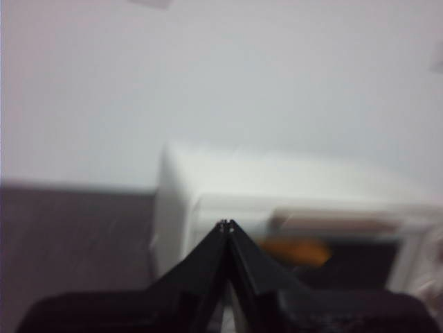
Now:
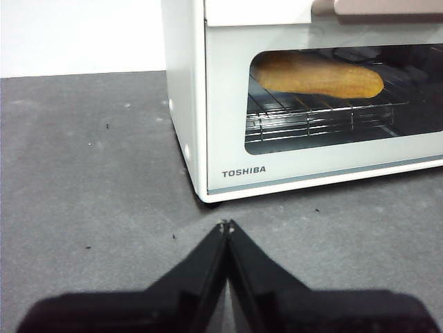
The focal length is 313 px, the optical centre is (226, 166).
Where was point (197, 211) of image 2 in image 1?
out of view
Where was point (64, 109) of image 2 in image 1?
[56, 221]
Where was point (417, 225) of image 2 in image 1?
out of view
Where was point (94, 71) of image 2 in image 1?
[90, 181]
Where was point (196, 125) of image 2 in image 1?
hidden
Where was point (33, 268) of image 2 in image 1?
out of view
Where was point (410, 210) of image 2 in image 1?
out of view
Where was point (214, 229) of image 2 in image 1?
on the gripper
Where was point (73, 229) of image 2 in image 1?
out of view
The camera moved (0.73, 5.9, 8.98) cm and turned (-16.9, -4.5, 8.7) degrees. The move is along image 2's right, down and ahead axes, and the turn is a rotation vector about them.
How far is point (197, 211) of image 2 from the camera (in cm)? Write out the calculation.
Same point in image 1: out of view, so can't triangulate
Estimated depth ≈ 31.4 cm
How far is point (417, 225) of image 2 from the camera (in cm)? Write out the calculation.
Same point in image 1: out of view, so can't triangulate
Estimated depth ≈ 30.3 cm
